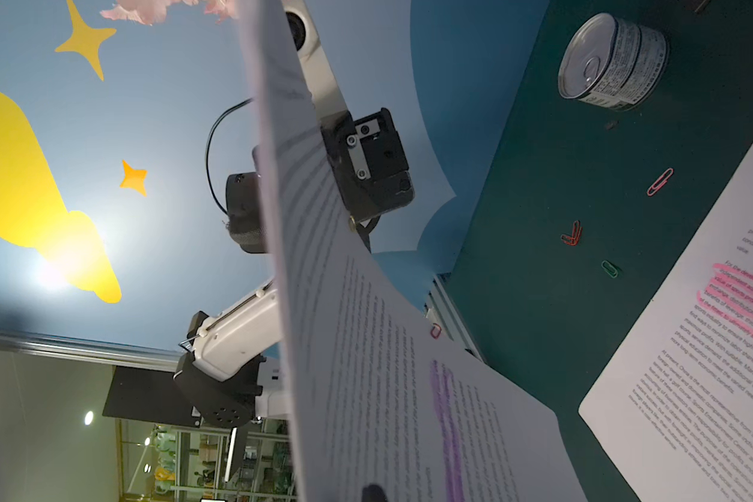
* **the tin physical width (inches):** 3.8
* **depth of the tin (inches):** 15.5
